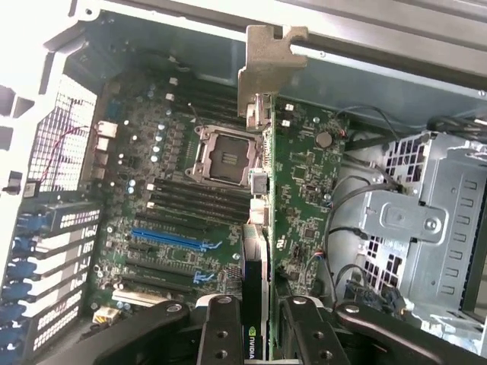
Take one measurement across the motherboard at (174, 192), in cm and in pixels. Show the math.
Actual size ≈ 30.1 cm
Endpoints: (91, 188), (330, 200)
Size in pixels = √((330 − 91)² + (200 − 188)²) = 239 px
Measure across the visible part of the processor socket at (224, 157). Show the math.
Actual size ≈ 7.3 cm
Endpoints: (219, 185), (230, 129)
Size in pixels = √((230 − 219)² + (185 − 129)²) = 57 px
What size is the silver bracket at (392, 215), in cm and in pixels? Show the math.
Actual size ≈ 8.8 cm
Endpoints: (363, 210), (444, 226)
Size in pixels = √((444 − 363)² + (226 − 210)²) = 83 px
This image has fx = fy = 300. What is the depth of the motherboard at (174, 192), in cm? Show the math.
Depth = focal length × actual size ÷ size in pixels = 300 × 30.1 ÷ 239 = 37.8 cm
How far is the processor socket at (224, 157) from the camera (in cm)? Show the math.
Depth = focal length × actual size ÷ size in pixels = 300 × 7.3 ÷ 57 = 38.4 cm
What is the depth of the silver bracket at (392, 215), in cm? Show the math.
Depth = focal length × actual size ÷ size in pixels = 300 × 8.8 ÷ 83 = 31.8 cm
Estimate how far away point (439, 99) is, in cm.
28.1
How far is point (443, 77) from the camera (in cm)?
24.8
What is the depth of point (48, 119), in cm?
25.8
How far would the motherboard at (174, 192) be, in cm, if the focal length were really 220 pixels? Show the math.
Depth = focal length × actual size ÷ size in pixels = 220 × 30.1 ÷ 239 = 27.7 cm
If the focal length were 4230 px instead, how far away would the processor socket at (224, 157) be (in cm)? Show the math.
Depth = focal length × actual size ÷ size in pixels = 4230 × 7.3 ÷ 57 = 541.7 cm
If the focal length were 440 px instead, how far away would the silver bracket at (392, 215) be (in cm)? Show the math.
Depth = focal length × actual size ÷ size in pixels = 440 × 8.8 ÷ 83 = 46.7 cm
